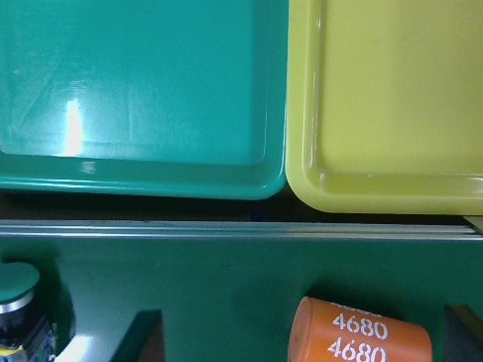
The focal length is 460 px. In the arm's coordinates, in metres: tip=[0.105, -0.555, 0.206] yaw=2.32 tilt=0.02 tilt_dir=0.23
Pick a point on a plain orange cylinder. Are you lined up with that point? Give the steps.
Plain orange cylinder: at (344, 345)
Where the gripper would land: (284, 191)
Gap right in the picture ≈ 0.033 m
Gap up in the picture ≈ -0.078 m
Picture right, in the arm's axes = (cos(yaw), sin(yaw)) = (cos(2.32), sin(2.32)) = (-0.681, 0.732)
Picture up, in the arm's axes = (-sin(yaw), cos(yaw)) = (-0.732, -0.681)
Move = gap right × picture right + gap up × picture up = 0.033 × (-0.681, 0.732) + (-0.078) × (-0.732, -0.681) = (0.035, 0.077) m
Goal = tip + move = (0.105, -0.555) + (0.035, 0.077) = (0.140, -0.478) m
Length of the move = √(0.035² + 0.077²) = 0.085 m
Lined up (within 0.02 m)? 0.085 ≥ 0.02, so no
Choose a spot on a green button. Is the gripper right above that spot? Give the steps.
Green button: at (2, 283)
Where the gripper would land: (284, 191)
Gap right in the picture ≈ -0.181 m
Gap up in the picture ≈ -0.038 m
Picture right, in the arm's axes = (cos(yaw), sin(yaw)) = (cos(2.32), sin(2.32)) = (-0.681, 0.732)
Picture up, in the arm's axes = (-sin(yaw), cos(yaw)) = (-0.732, -0.681)
Move = gap right × picture right + gap up × picture up = -0.181 × (-0.681, 0.732) + (-0.038) × (-0.732, -0.681) = (0.151, -0.107) m
Goal = tip + move = (0.105, -0.555) + (0.151, -0.107) = (0.256, -0.662) m
Length of the move = √(0.151² + (-0.107)²) = 0.185 m
Lined up (within 0.02 m)? 0.185 ≥ 0.02, so no
